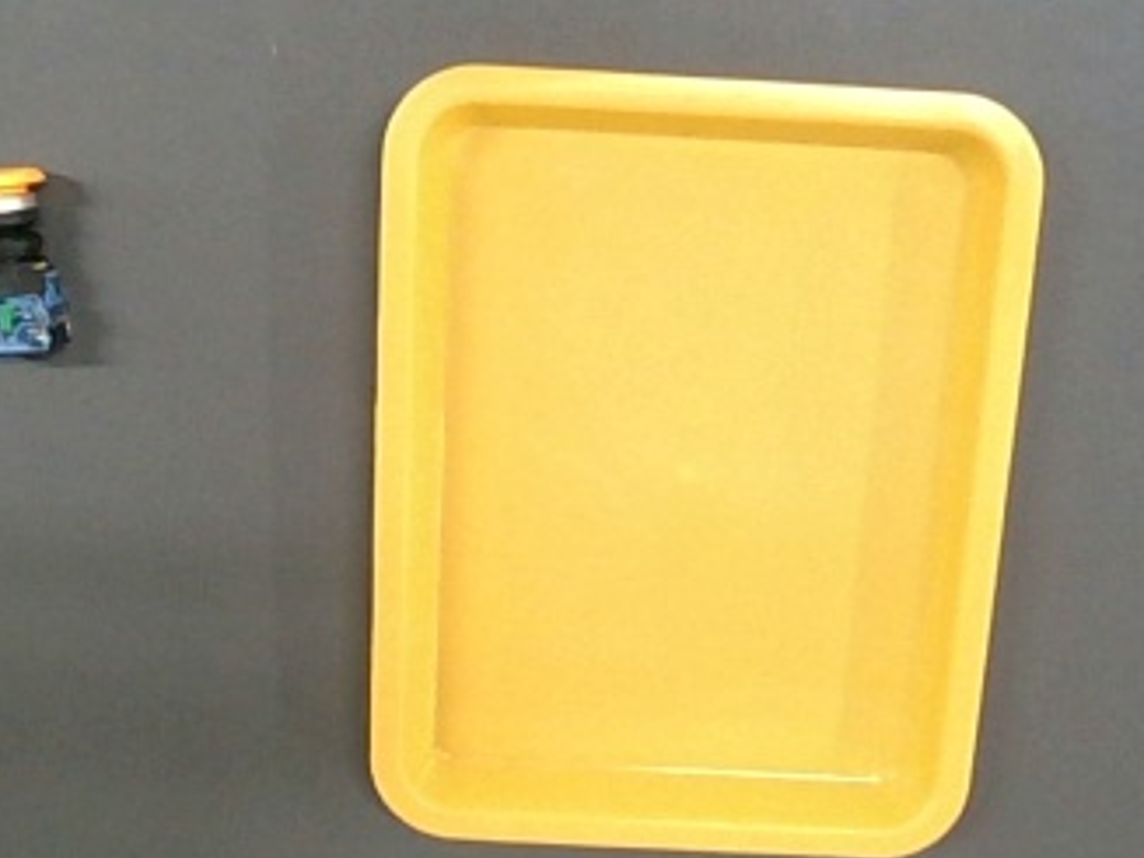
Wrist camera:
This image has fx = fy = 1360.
Q1. Guess how far the tray is from the lens. In m, please. Round it. Tell me briefly.
A1. Looks like 0.59 meters.

Q2. The tray width, in m? Round it. Tell me briefly.
A2. About 0.27 meters.

